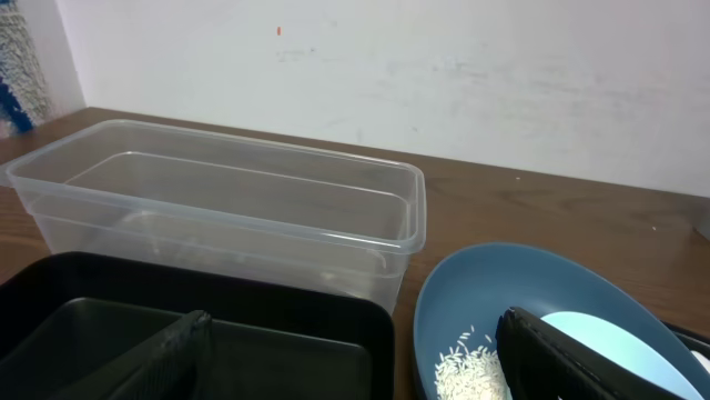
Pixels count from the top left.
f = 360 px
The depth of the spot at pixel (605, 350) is 24 cm.
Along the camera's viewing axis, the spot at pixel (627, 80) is 53 cm out.
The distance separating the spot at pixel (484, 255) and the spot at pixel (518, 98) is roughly 36 cm.
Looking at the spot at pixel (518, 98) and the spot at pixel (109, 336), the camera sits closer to the spot at pixel (109, 336).
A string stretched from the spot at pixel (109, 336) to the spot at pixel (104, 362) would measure 2 cm.
